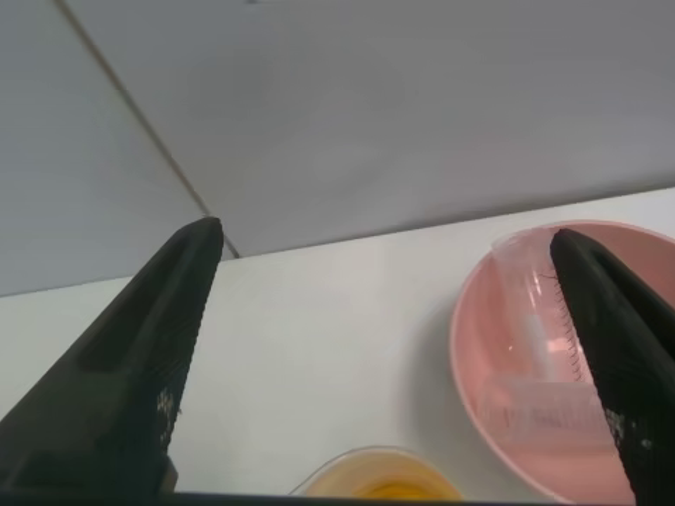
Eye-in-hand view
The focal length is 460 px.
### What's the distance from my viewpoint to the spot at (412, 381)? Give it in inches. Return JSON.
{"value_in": 11.5}

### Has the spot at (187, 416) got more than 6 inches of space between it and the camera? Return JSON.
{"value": true}

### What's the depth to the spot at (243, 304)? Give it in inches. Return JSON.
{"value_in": 13.7}

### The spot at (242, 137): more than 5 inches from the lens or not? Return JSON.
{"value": true}

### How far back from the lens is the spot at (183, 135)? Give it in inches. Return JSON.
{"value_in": 10.2}

